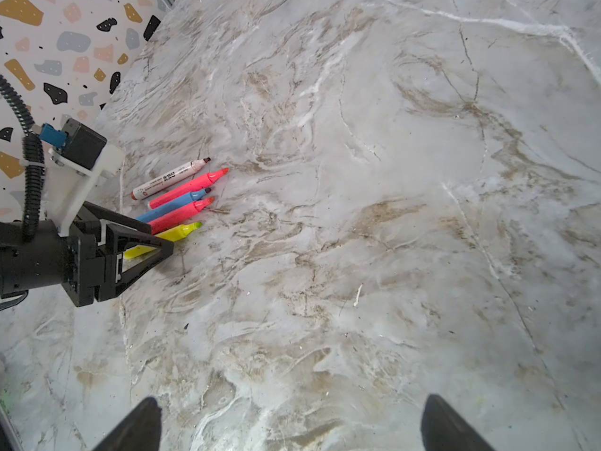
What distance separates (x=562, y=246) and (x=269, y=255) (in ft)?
0.777

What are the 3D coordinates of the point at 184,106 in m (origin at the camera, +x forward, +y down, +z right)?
(0.501, -0.176, -0.184)

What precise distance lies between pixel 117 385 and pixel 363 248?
0.294 m

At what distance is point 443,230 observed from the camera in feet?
0.872

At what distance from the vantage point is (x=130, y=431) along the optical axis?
0.076 meters

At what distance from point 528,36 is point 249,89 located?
32.1 cm

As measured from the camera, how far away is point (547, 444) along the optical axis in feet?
0.626

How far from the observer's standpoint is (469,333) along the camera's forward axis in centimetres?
22.9

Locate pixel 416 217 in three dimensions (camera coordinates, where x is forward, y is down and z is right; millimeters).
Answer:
(279, -6, 100)

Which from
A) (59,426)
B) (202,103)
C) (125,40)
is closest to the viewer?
(59,426)

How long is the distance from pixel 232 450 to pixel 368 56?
0.406 meters

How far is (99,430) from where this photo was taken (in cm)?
32.0

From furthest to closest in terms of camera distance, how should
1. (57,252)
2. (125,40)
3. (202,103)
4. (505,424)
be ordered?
(125,40) > (202,103) > (57,252) > (505,424)

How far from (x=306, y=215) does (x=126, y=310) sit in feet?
0.796

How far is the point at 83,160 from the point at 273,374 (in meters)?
0.238

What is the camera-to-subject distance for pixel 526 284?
22.8 cm

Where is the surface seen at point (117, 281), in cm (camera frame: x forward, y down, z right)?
(30.8, 5.2, -18.0)

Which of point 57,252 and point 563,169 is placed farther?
point 57,252

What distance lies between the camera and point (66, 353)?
0.385 metres

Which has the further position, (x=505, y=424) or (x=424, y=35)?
(x=424, y=35)

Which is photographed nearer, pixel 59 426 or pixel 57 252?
pixel 57 252

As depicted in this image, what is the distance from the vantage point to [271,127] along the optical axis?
0.400 meters

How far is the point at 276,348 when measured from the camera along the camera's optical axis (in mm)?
281
